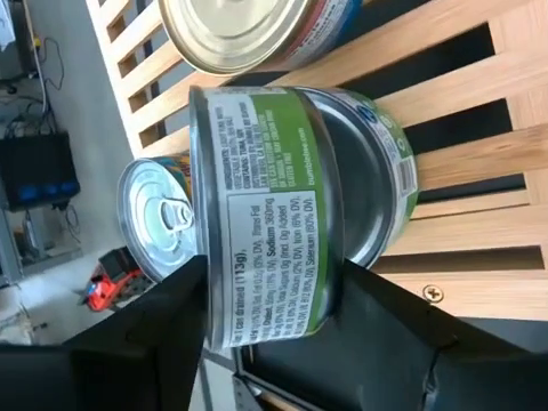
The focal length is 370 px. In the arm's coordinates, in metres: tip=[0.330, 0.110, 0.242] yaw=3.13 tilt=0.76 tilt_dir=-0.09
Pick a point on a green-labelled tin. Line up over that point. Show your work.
Green-labelled tin: pixel (298, 217)
Where the gripper would land: (272, 273)
Error right in the picture ~ 0.011 m
Error up in the picture ~ 0.020 m
Picture right, in the arm's axes = (cos(yaw), sin(yaw)) = (cos(3.13), sin(3.13)) = (-1.000, 0.012)
Picture up, in the arm's axes = (-sin(yaw), cos(yaw)) = (-0.012, -1.000)
Move = error right * picture right + error up * picture up = 0.011 * (-1.000, 0.012) + 0.020 * (-0.012, -1.000) = (-0.011, -0.020) m
New position = tip + move = (0.330, 0.110) + (-0.011, -0.020) = (0.319, 0.090) m
Distance to move = sqrt((-0.011)**2 + (-0.020)**2) = 0.023 m
Lined up to begin with (within 0.02 m)? 0.023 >= 0.02, so no
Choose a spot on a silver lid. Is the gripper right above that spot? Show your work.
Silver lid: pixel (160, 217)
Where the gripper would land: (272, 273)
Error right in the picture ~ -0.126 m
Error up in the picture ~ -0.022 m (as if seen from straight overhead; perspective puts the point's pixel above the landing spot)
Picture right, in the arm's axes = (cos(yaw), sin(yaw)) = (cos(3.13), sin(3.13)) = (-1.000, 0.012)
Picture up, in the arm's axes = (-sin(yaw), cos(yaw)) = (-0.012, -1.000)
Move = error right * picture right + error up * picture up = -0.126 * (-1.000, 0.012) + (-0.022) * (-0.012, -1.000) = (0.126, 0.020) m
New position = tip + move = (0.330, 0.110) + (0.126, 0.020) = (0.456, 0.130) m
Distance to move = sqrt(0.126**2 + 0.020**2) = 0.128 m
Lined up (within 0.02 m)? 0.128 >= 0.02, so no
